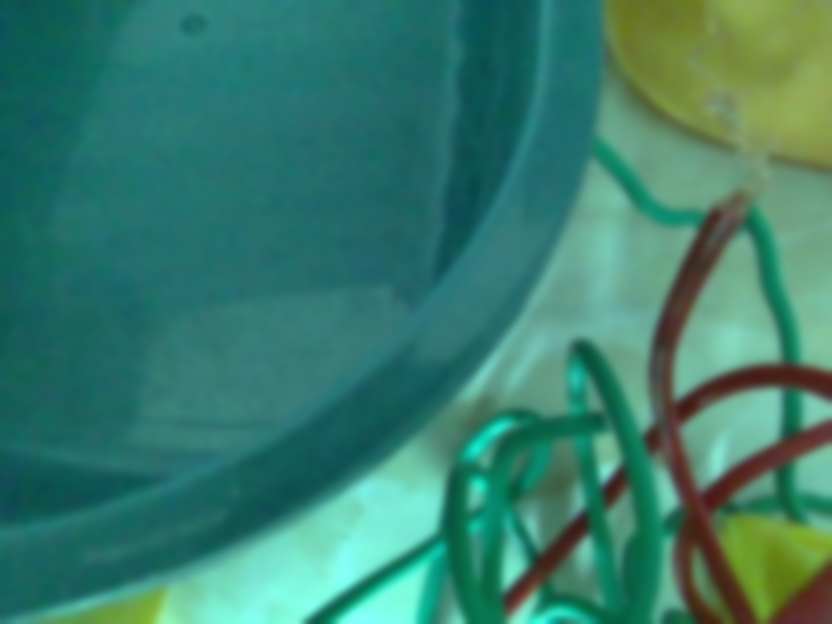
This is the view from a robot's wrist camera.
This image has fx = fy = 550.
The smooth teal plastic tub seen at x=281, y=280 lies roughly 6 cm from the fingertips.
